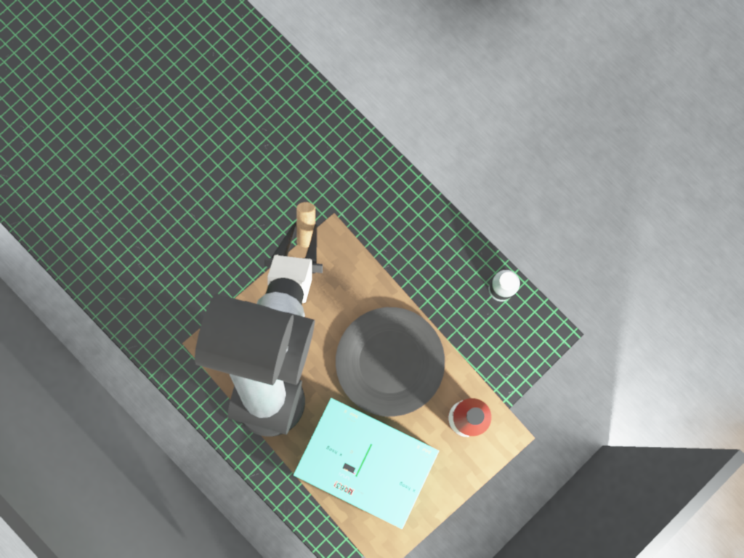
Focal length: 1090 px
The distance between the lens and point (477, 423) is 1.8m.
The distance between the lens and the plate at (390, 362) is 2.0m.
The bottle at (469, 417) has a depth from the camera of 1.8m.
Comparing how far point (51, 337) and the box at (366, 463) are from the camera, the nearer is the box at (366, 463).
